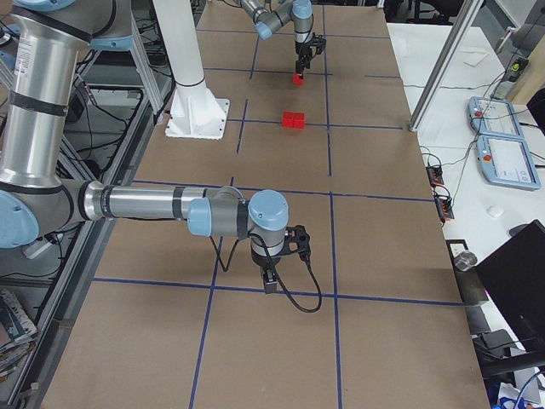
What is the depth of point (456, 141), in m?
1.561
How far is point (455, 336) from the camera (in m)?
0.935
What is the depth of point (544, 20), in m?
2.368
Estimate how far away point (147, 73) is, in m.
1.283
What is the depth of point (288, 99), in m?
1.578
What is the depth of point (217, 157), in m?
1.350
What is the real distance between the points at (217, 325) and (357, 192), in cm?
71.3
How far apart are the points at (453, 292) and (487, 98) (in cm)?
126.4
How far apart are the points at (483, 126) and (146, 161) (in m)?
1.611
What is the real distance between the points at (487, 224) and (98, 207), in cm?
139.3
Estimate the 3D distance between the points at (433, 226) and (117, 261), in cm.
113.0
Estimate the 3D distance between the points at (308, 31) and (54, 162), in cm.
113.8
